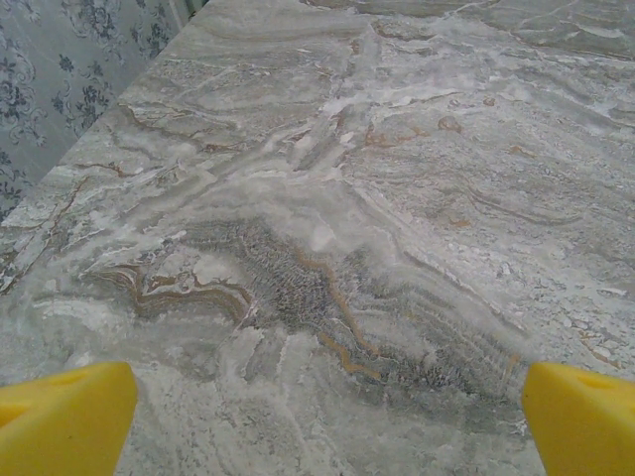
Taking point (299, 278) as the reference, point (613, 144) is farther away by 3.2 centimeters.
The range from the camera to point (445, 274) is 16.9 centimeters.
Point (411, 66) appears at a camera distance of 27.1 centimeters.
